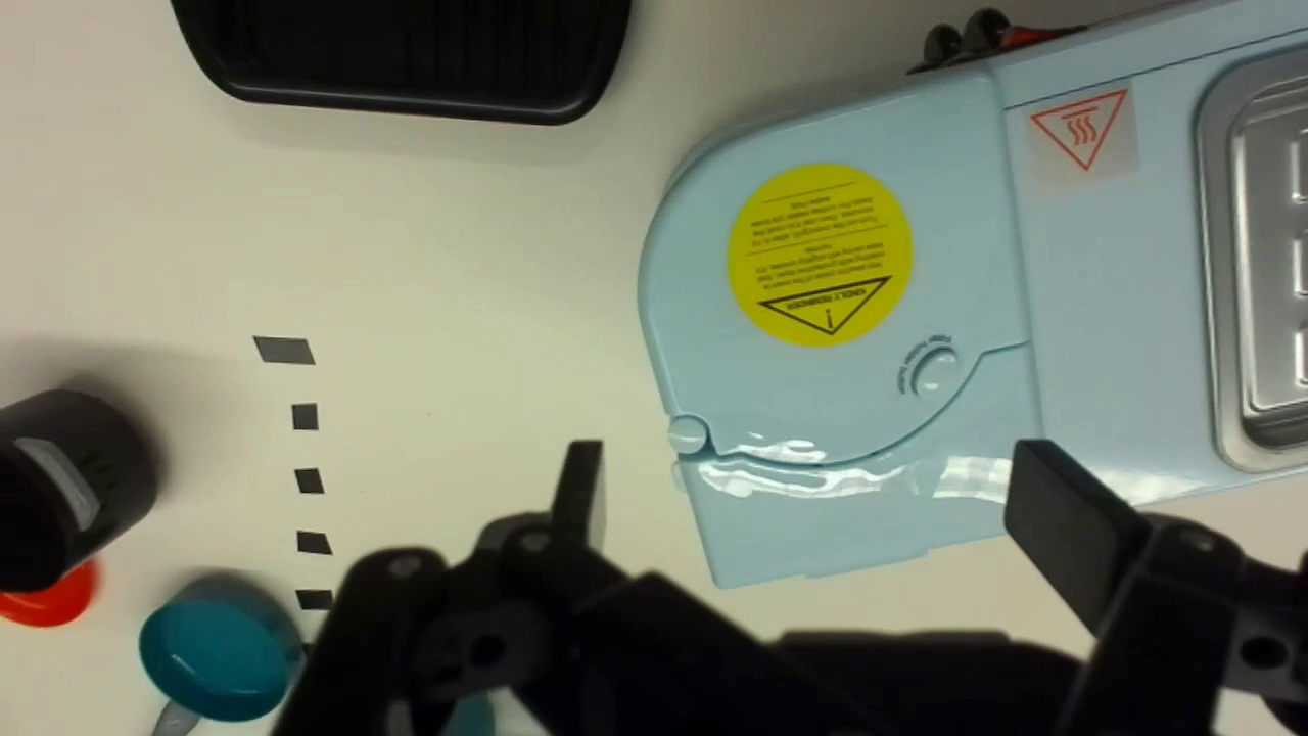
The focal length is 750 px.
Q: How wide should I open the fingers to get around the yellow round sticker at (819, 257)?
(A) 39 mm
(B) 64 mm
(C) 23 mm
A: (B)
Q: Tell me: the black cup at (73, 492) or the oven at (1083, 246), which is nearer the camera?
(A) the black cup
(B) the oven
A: (B)
